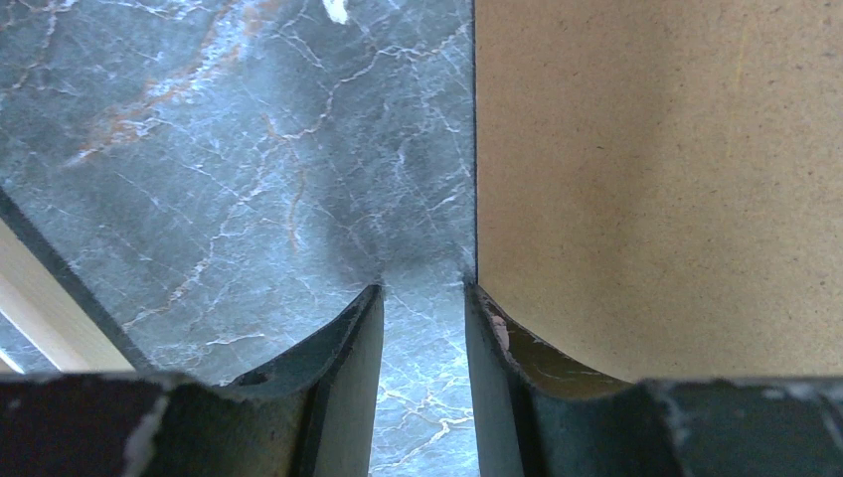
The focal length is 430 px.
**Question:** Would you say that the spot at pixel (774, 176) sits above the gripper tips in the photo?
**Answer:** Yes.

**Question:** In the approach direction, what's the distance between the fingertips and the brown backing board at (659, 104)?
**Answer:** Roughly 21 millimetres.

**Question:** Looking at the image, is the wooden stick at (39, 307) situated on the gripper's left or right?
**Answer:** Left.

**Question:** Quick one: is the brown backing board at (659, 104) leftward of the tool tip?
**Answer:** No.

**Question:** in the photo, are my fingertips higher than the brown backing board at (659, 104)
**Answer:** No.

